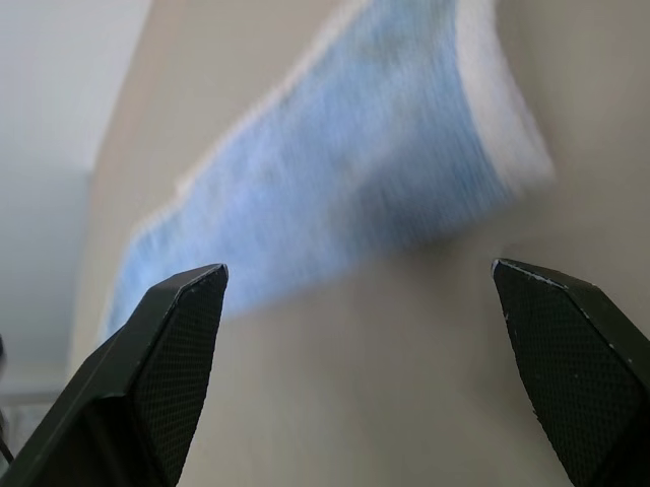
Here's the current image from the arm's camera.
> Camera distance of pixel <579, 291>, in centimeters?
It's roughly 7.2 centimeters from the lens.
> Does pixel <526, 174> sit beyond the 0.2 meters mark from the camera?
nope
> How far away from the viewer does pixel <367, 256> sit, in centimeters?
The depth is 12.6 centimeters.
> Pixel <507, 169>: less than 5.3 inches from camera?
yep
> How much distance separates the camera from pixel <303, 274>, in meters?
Depth: 0.155 meters.
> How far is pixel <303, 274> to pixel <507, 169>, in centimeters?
The distance is about 8.5 centimeters.
